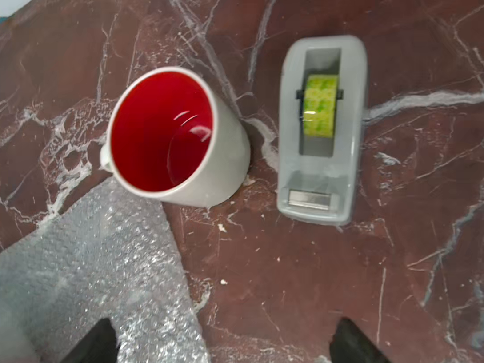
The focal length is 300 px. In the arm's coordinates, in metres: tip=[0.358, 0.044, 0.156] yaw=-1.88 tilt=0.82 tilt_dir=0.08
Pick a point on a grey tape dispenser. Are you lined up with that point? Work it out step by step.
Grey tape dispenser: pixel (322, 130)
Where the gripper would land, going straight down: (294, 289)
Offset right in the picture ≈ 0.031 m
Offset up in the picture ≈ 0.094 m
Picture right, in the arm's axes = (cos(yaw), sin(yaw)) = (cos(-1.88), sin(-1.88)) = (-0.304, -0.953)
Picture up, in the arm's axes = (-sin(yaw), cos(yaw)) = (0.953, -0.304)
Move = offset right × picture right + offset up × picture up = 0.031 × (-0.304, -0.953) + 0.094 × (0.953, -0.304) = (0.080, -0.058) m
New position = tip + move = (0.358, 0.044) + (0.080, -0.058) = (0.438, -0.014) m
Length of the move = √(0.080² + (-0.058)²) = 0.099 m
Lined up (within 0.02 m)? 0.099 ≥ 0.02, so no
